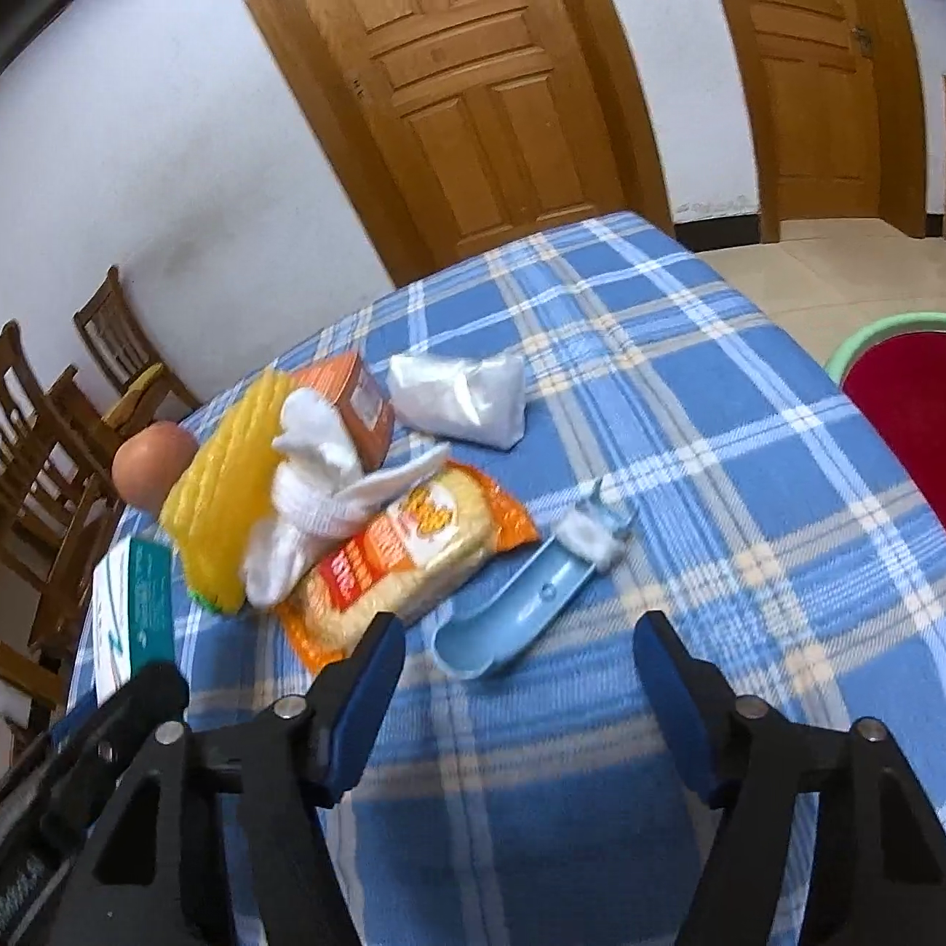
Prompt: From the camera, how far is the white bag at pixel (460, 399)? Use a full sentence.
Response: The white bag at pixel (460, 399) sits 7.0 in from the camera.

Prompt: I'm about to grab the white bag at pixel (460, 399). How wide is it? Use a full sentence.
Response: The breadth of the white bag at pixel (460, 399) is about 1.3 in.

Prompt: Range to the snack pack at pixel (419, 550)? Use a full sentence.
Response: The photo places the snack pack at pixel (419, 550) at a depth of 5.6 in.

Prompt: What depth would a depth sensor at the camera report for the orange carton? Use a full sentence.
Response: The orange carton sits 7.3 in from the camera.

